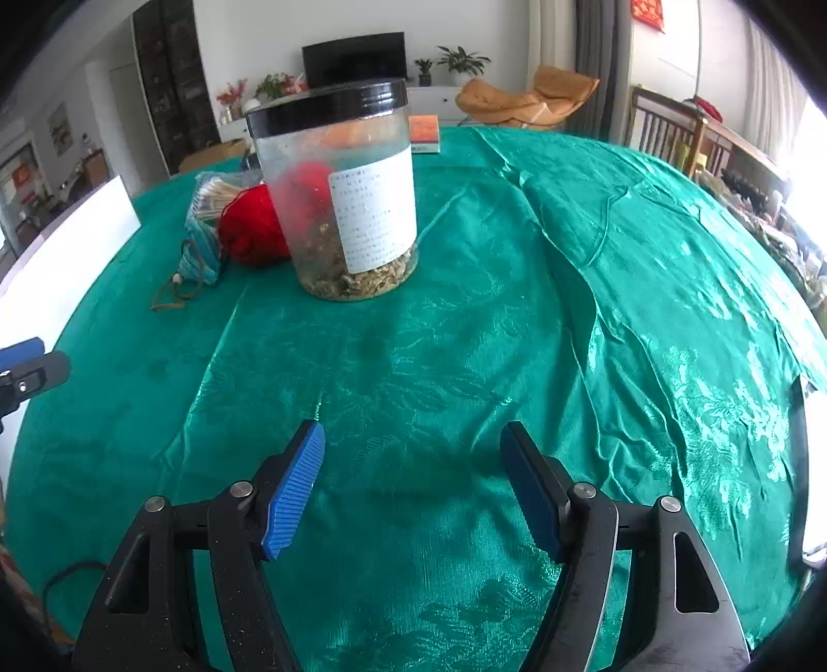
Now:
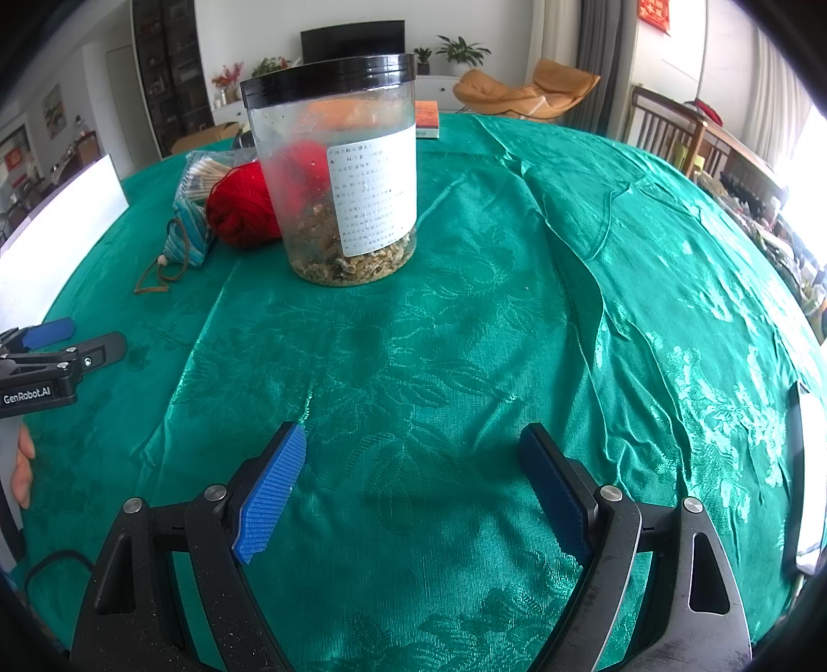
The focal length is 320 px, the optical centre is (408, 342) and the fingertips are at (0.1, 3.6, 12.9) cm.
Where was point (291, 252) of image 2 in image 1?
[300, 270]
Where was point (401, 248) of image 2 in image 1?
[403, 263]
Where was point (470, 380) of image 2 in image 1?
[467, 386]
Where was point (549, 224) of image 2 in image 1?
[545, 234]
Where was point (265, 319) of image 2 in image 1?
[278, 333]
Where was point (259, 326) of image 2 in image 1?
[272, 340]
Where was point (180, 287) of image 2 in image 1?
[195, 304]
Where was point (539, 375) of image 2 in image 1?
[533, 379]
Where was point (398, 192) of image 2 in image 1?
[397, 212]
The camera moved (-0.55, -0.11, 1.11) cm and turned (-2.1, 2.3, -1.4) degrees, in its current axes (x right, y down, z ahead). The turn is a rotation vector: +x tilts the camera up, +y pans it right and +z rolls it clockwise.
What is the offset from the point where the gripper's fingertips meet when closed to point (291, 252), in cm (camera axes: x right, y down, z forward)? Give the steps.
Same point in image 1: (300, 270)
Lens distortion: small
With the camera's turn undone = (300, 270) rotated by (2.1, -2.3, 1.4) degrees = (286, 254)
Shift in x = 286 - 291 = -5 px, too small to triangulate
Depth by eye: about 16.5 cm
Right of the camera: about -6.5 cm
Down from the camera: about -5.0 cm
From the fingertips = (right, down, depth) - fingertips = (-6.5, -5.0, 16.5) - (0.1, 3.6, 12.9) = (-6.6, -8.6, 3.6) cm
Between the fingers? no
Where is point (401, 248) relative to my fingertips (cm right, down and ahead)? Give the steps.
Same point in image 1: (403, 263)
Lens distortion: small
With the camera's turn undone = (403, 263) rotated by (2.1, -2.3, 1.4) degrees = (392, 250)
Shift in x = 392 - 401 = -9 px, too small to triangulate
Depth by eye: about 17.2 cm
Right of the camera = (x - centre x) * depth / focal length = (401 - 408) * 17.2 / 320 = -0.4 cm
Down from the camera = (y - centre y) * depth / focal length = (248 - 342) * 17.2 / 320 = -5.1 cm
From the fingertips = (right, down, depth) - fingertips = (-0.4, -5.1, 17.2) - (0.1, 3.6, 12.9) = (-0.5, -8.7, 4.3) cm
Between the fingers? no
